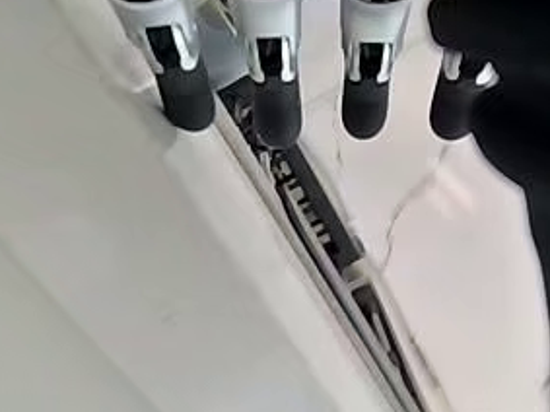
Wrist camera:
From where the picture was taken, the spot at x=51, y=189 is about 7.0 inches away.
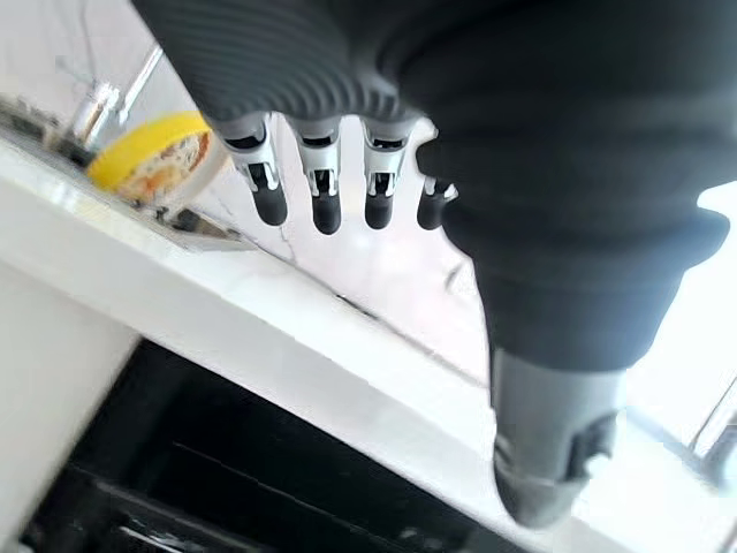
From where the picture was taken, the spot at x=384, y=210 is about 6.6 inches away.
